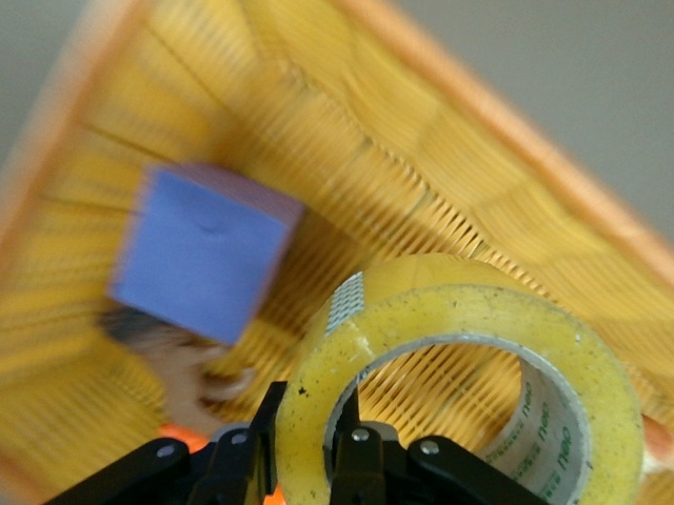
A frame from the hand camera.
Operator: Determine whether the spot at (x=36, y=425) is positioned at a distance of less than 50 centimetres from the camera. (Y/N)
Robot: Y
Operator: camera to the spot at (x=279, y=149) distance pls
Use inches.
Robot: 8.5 inches
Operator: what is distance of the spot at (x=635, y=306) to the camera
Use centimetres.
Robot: 17.5 centimetres
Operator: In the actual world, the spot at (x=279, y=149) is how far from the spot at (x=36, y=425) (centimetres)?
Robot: 19.9 centimetres
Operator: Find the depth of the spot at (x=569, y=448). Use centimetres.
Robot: 12.8 centimetres
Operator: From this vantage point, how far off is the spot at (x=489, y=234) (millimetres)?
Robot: 209 millimetres
